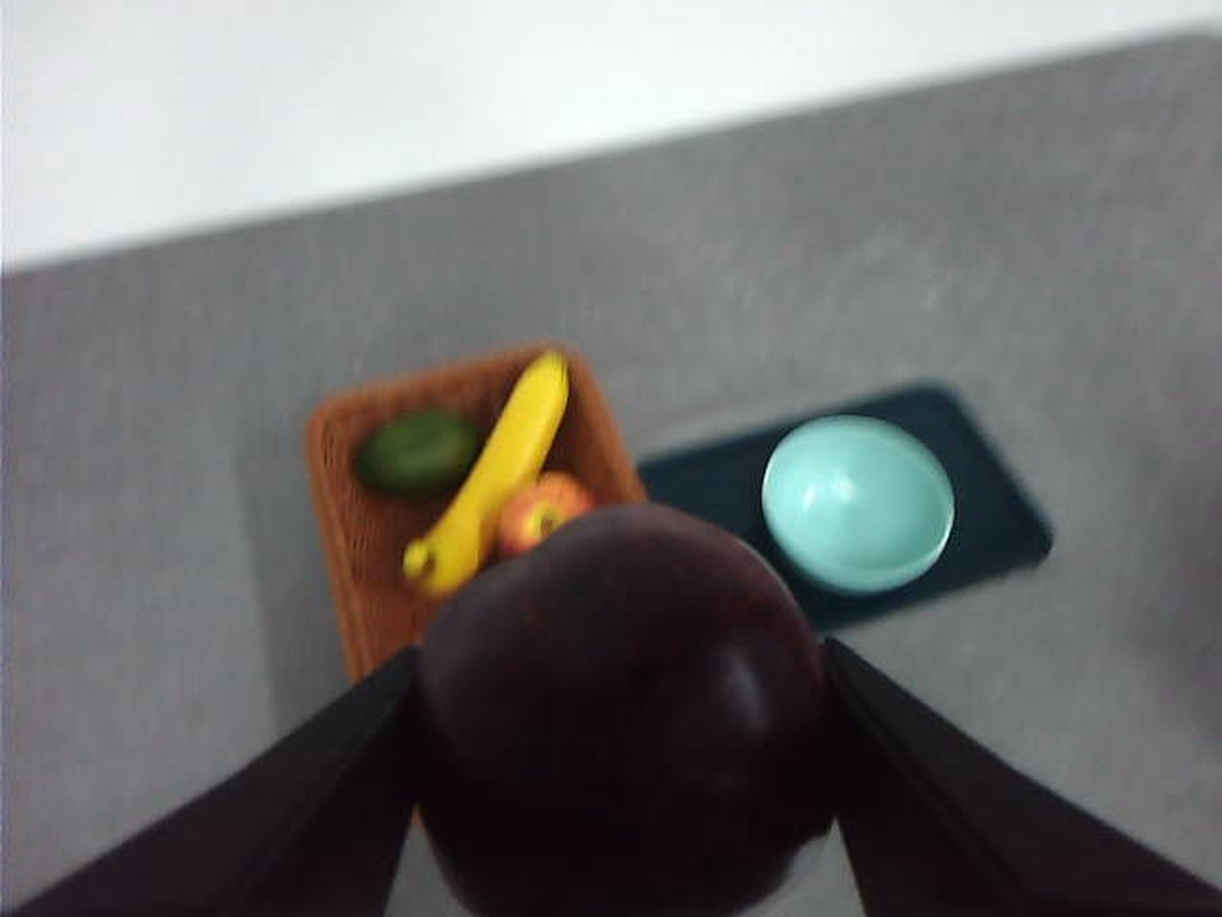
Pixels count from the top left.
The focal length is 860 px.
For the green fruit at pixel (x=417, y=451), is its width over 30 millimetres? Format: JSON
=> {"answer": true}
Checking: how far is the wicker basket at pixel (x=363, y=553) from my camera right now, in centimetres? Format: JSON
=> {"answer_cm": 55.3}
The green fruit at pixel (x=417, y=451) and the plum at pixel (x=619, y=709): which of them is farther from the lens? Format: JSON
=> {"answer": "green fruit"}
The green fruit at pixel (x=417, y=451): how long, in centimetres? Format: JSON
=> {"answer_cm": 8.7}
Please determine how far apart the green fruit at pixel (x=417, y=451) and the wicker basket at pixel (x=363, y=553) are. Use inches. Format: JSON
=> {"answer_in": 2.9}
